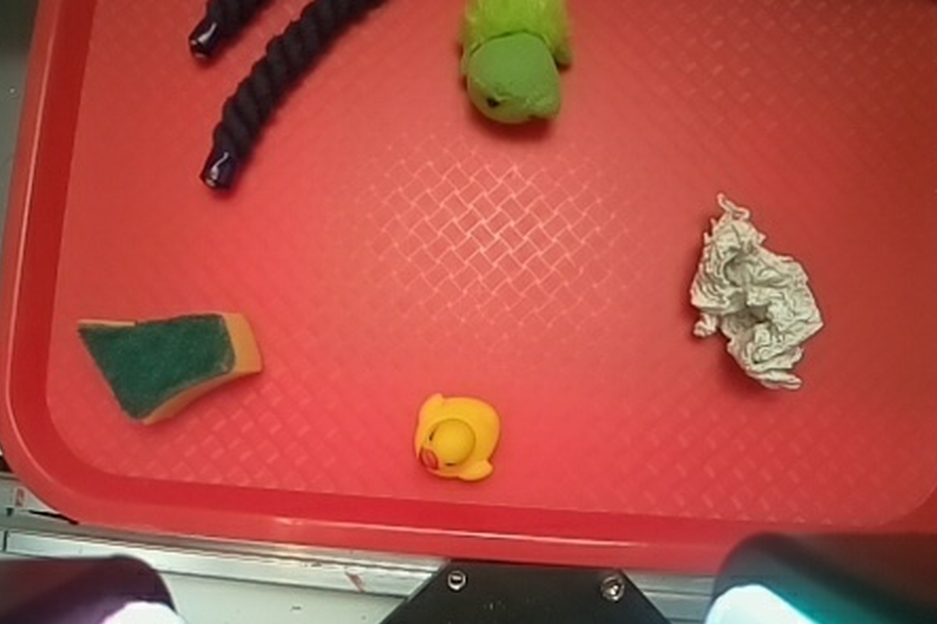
<question>The sponge seen at (166, 362), length end to end?</question>
<answer>61 mm</answer>
<question>Estimate the camera's range to the duck seen at (453, 434).</question>
<answer>261 mm</answer>
<question>Would you mind estimating how wide the sponge seen at (166, 362) is?</question>
<answer>36 mm</answer>
<question>Give me the depth of the sponge seen at (166, 362).</question>
<answer>262 mm</answer>
